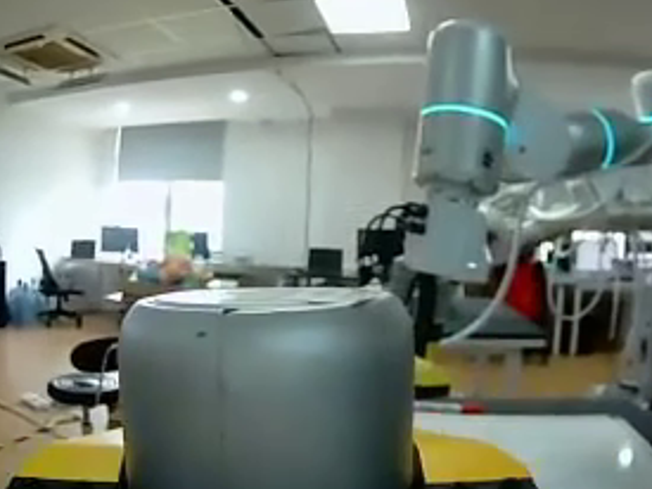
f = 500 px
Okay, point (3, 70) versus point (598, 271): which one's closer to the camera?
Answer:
point (3, 70)
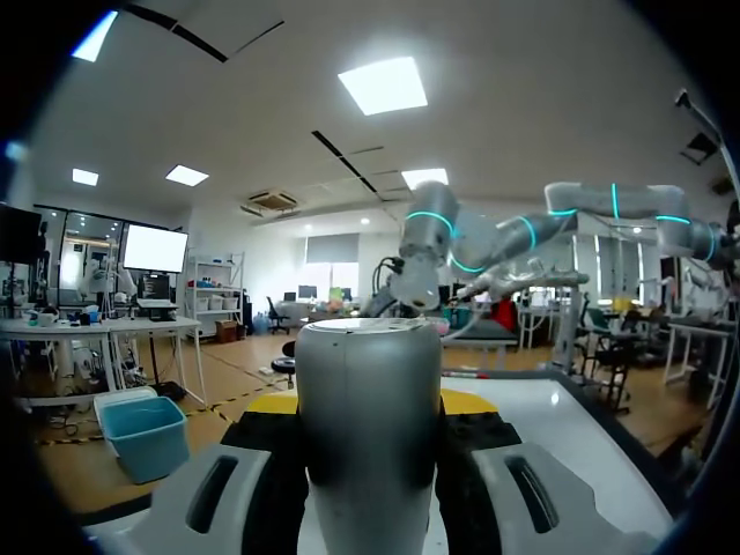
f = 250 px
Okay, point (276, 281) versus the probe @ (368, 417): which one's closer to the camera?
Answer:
the probe @ (368, 417)
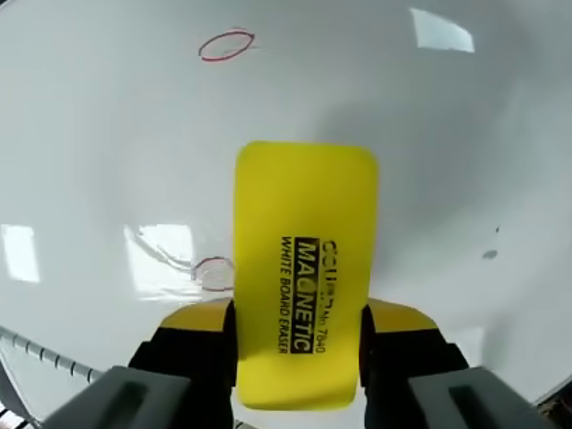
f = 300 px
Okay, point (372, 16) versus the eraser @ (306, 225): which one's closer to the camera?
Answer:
the eraser @ (306, 225)
